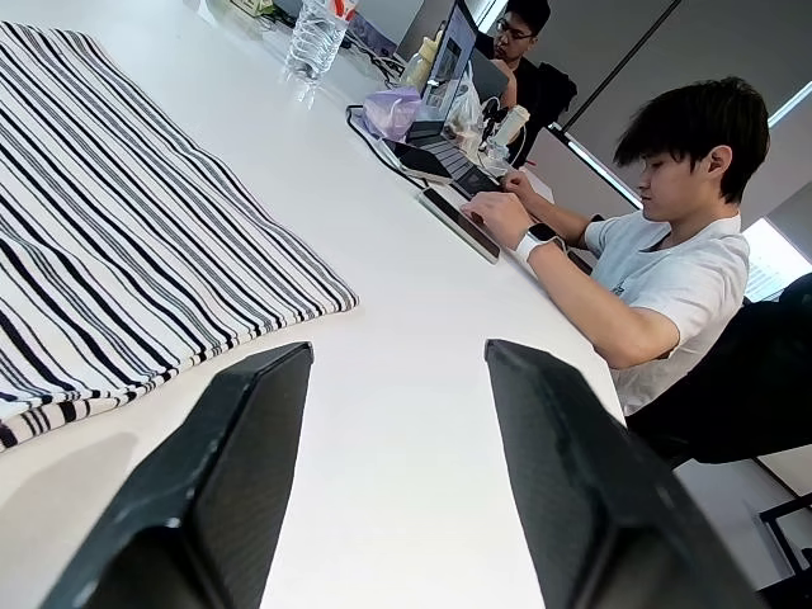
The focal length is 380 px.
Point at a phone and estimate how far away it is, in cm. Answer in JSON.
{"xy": [429, 197], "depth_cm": 52.1}
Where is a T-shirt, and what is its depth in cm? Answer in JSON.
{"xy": [692, 282], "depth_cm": 62.0}
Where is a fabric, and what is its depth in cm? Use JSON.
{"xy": [145, 265], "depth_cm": 20.1}
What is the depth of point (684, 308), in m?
0.591
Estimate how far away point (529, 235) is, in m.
0.578
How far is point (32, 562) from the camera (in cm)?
10.9
